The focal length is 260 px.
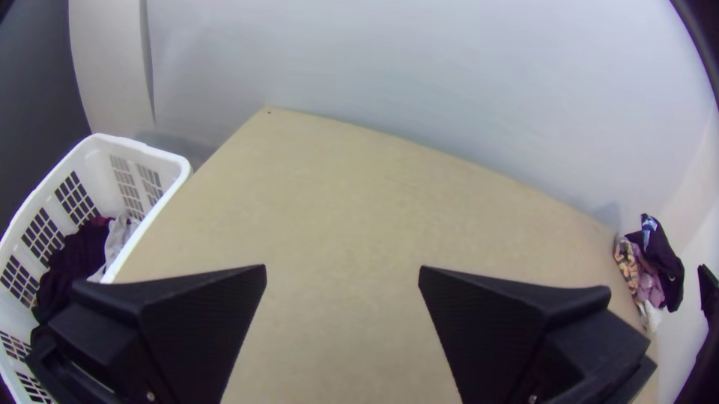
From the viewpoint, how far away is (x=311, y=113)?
0.52 meters

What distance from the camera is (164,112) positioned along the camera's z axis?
0.57 meters

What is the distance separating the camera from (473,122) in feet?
1.51

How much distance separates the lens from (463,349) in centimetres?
7.0

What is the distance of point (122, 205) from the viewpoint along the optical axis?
48.5cm

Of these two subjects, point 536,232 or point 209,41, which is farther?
point 209,41

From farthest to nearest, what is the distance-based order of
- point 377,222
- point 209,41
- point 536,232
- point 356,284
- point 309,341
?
1. point 209,41
2. point 536,232
3. point 377,222
4. point 356,284
5. point 309,341

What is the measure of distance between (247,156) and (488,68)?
0.47 m

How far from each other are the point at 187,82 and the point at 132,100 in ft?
0.94

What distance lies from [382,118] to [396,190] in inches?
7.50

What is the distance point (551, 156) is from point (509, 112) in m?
0.17

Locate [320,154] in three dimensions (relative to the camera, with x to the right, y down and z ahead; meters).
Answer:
(-0.035, -0.087, 0.421)

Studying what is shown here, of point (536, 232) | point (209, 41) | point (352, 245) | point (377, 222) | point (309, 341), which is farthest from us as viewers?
point (209, 41)

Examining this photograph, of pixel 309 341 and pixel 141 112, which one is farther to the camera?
pixel 141 112

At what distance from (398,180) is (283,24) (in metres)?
0.36

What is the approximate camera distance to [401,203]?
371 mm

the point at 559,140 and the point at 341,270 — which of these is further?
the point at 559,140

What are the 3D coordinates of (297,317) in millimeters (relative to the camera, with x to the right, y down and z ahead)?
(-43, 109, 236)

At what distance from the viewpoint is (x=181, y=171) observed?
354 millimetres

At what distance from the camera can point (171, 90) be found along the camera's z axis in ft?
1.71

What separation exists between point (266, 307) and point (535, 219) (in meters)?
0.49

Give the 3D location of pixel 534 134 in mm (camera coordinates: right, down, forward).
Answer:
(425, -160, 437)

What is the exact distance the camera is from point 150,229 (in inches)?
10.56
